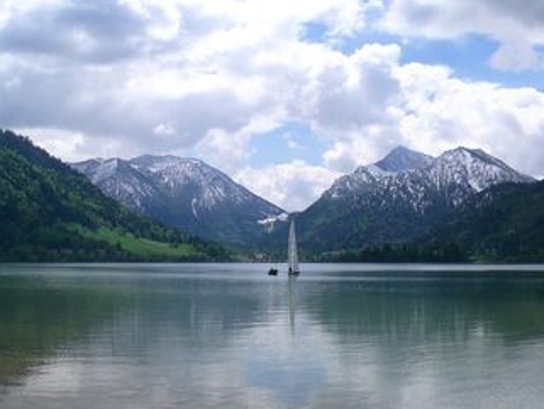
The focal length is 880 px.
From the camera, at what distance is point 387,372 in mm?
40553

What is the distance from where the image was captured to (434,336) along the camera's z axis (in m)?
57.3

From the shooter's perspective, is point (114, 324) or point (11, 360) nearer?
point (11, 360)

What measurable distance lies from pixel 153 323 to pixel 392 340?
21.5 meters

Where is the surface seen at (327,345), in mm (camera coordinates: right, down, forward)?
(3373, 8467, 52892)

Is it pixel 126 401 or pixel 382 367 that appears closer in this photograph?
pixel 126 401

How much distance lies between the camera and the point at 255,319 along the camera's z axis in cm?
7368

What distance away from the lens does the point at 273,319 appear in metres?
73.4

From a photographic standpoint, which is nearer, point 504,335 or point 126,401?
point 126,401

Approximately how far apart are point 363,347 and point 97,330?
20.3 metres

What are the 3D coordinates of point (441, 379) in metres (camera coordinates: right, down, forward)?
(7.43, 7.65, 38.46)

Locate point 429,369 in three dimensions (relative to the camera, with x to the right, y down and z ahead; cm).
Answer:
(750, 782, 4174)

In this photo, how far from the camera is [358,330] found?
206 ft

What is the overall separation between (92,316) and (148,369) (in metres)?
33.7

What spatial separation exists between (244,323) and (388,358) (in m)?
26.3

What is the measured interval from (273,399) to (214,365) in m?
10.2

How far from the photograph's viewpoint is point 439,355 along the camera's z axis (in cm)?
4712

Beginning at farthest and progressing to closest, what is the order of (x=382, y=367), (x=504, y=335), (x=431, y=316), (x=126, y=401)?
(x=431, y=316), (x=504, y=335), (x=382, y=367), (x=126, y=401)

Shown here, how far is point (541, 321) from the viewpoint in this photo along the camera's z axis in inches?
2711

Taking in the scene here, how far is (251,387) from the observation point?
120ft

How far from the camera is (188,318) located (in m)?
74.3

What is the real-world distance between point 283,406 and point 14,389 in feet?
35.9

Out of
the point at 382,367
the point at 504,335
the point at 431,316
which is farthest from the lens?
the point at 431,316
